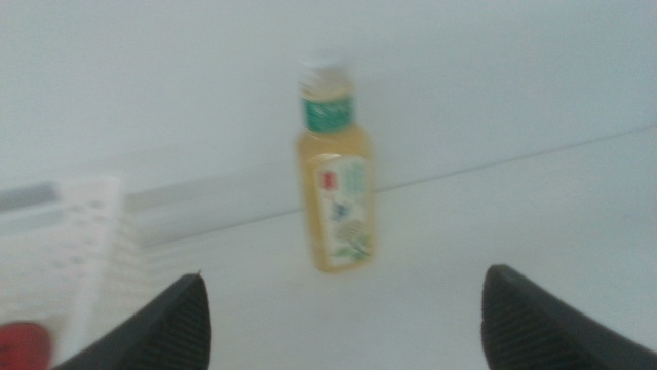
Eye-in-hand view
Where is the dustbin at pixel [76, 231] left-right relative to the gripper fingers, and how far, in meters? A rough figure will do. The side offset from the fingertips to the dustbin at pixel [76, 231] works out to 0.21 m left.
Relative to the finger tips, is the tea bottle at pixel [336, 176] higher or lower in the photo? In the photo, the tea bottle at pixel [336, 176] appears higher than the finger tips.
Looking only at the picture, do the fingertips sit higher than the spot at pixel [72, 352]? Yes.
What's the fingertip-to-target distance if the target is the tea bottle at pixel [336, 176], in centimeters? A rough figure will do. From the end effector fingertips to the tea bottle at pixel [336, 176] it is 27 cm.
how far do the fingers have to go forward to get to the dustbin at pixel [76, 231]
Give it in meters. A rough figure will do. Measured along the approach axis, the fingertips are short of the dustbin at pixel [76, 231] by 0.24 m.
